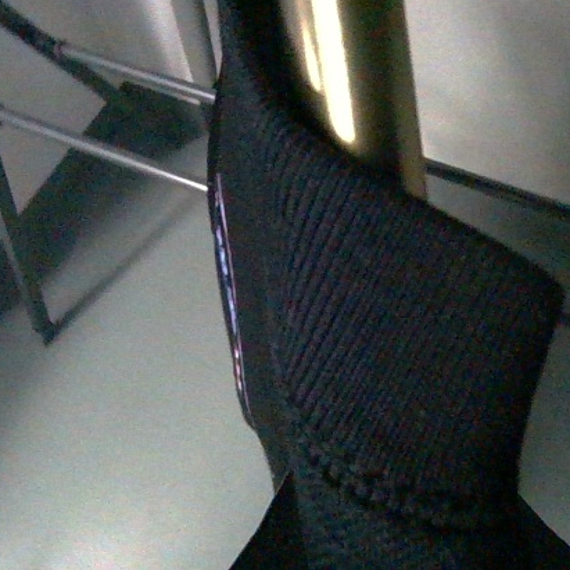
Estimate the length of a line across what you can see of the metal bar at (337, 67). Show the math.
True size ≈ 1.7 cm
Endpoints: (292, 73), (409, 59)
Size in pixels = √((409 − 292)² + (73 − 59)²) = 118 px
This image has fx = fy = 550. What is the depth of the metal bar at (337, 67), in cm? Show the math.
Distance = focal length × true size / size in pixels = 550 × 1.7 / 118 = 7.9 cm
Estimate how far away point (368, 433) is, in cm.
6.3
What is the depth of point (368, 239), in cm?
6.2
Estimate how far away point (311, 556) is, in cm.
6.0
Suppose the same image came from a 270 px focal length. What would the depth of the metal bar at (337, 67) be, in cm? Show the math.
Distance = focal length × true size / size in pixels = 270 × 1.7 / 118 = 3.9 cm
